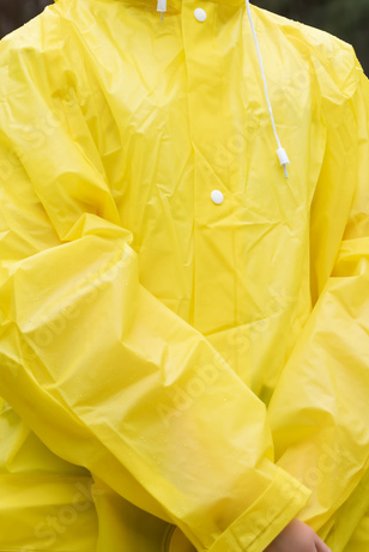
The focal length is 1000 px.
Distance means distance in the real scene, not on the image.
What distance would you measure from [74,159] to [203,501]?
521 millimetres

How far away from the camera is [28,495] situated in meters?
1.58

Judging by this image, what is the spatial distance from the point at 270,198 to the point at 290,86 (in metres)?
0.21

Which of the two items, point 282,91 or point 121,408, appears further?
point 282,91

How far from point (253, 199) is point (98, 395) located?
1.42 ft

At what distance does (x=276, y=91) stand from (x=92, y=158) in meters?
0.36

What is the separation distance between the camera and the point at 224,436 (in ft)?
4.67

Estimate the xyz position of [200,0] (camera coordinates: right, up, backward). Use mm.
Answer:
(29, 476, -1693)

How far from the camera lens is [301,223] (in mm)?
1667

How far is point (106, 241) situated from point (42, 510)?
433 mm

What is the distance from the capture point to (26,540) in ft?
5.16

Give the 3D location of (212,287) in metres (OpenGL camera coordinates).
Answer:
(0.04, -0.02, -1.60)

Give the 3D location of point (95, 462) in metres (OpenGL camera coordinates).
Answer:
(-0.13, -0.26, -1.45)

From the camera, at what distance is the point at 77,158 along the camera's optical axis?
59.0 inches

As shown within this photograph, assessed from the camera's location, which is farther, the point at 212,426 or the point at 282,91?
the point at 282,91

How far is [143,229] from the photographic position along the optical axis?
158 centimetres

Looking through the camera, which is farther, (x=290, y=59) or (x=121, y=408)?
(x=290, y=59)

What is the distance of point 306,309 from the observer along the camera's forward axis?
5.56 ft

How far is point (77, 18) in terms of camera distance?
1.63m

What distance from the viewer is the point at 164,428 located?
4.67 ft

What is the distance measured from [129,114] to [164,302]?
302 mm
